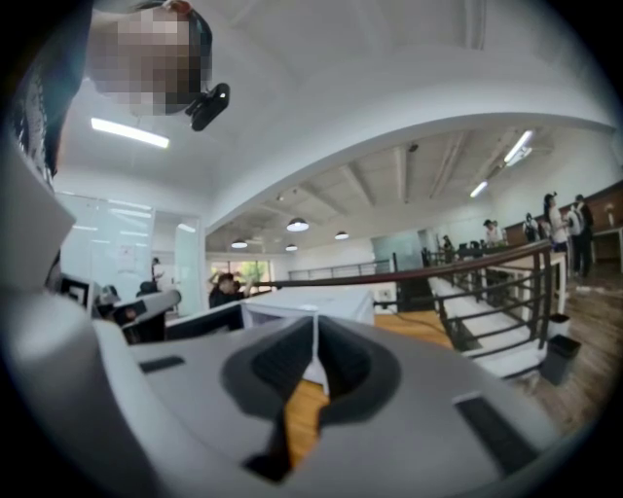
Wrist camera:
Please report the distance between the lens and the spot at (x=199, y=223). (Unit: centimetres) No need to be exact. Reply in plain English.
In camera coordinates, the spot at (x=199, y=223) has a depth of 258 centimetres.
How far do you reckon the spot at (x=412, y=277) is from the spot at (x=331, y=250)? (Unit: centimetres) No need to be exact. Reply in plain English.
The segment joining the spot at (x=412, y=277) and the spot at (x=331, y=250) has a length of 466 centimetres.
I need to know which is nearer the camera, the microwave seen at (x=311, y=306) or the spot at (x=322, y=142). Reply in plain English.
Between the microwave seen at (x=311, y=306) and the spot at (x=322, y=142), the one that comes first in depth is the microwave seen at (x=311, y=306).
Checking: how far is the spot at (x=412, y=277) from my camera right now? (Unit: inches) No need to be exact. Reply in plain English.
The distance between the lens and the spot at (x=412, y=277) is 36 inches.
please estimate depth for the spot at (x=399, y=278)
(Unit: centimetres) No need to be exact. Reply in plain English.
The spot at (x=399, y=278) appears at a camera distance of 94 centimetres.
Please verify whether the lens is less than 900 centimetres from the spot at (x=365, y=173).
yes
